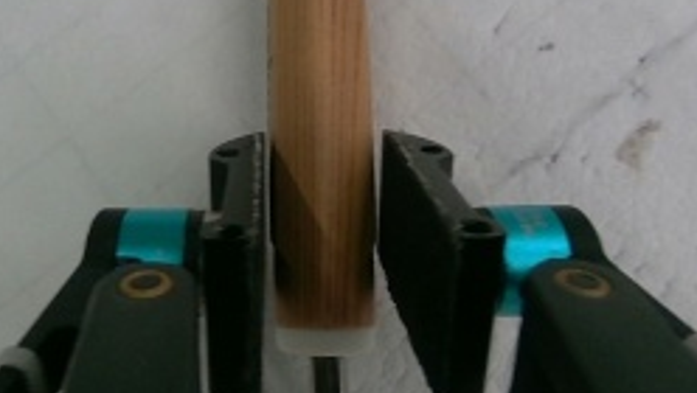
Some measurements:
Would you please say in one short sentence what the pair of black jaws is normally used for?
They are normally used for gripping and holding objects.
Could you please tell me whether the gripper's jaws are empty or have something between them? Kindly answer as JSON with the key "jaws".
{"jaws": "something between them"}
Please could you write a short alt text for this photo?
Black gripper jaws around a wooden handle
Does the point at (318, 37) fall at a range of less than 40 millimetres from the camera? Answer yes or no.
No
